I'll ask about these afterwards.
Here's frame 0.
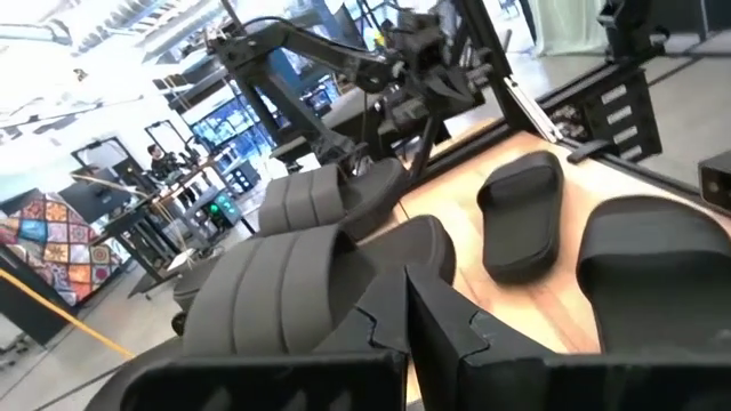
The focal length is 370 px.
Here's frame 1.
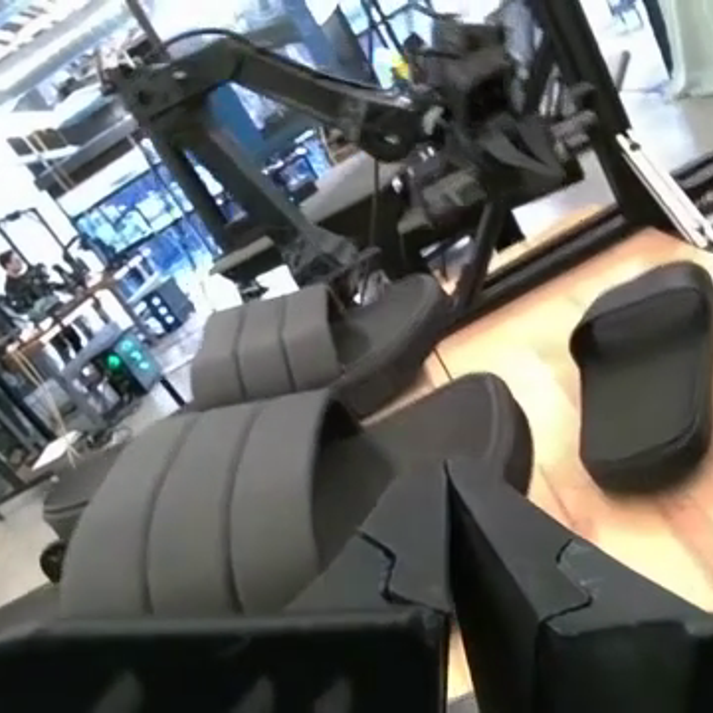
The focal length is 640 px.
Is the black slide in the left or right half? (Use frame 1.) Right
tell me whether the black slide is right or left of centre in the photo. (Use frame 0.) Right
